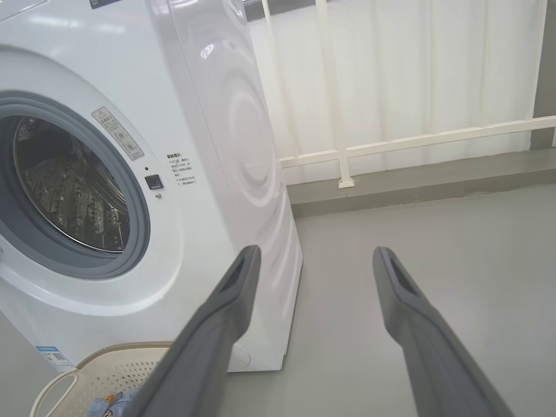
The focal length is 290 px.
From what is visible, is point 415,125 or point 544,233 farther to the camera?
point 415,125

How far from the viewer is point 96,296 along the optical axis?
607 millimetres

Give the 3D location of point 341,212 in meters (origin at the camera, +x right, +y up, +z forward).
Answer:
(0.289, -0.020, 1.270)

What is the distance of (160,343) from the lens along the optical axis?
0.600 meters

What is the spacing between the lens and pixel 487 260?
0.755m

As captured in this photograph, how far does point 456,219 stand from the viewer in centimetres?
98.2

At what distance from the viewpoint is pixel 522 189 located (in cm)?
105.1

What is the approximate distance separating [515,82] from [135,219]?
4.610 ft

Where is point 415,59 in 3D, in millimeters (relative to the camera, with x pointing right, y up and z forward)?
(546, 593, 1117)

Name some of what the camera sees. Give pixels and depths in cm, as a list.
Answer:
- white railing (430, 136): 118.8 cm

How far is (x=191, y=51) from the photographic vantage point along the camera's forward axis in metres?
0.427

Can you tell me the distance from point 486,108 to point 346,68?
60.6 centimetres

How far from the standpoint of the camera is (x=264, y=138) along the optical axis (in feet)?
2.394

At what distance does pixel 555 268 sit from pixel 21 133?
1268 millimetres

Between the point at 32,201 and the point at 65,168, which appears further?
the point at 65,168

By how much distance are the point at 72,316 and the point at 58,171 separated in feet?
1.081

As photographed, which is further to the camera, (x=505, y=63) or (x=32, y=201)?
(x=505, y=63)

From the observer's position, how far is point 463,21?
3.366 ft
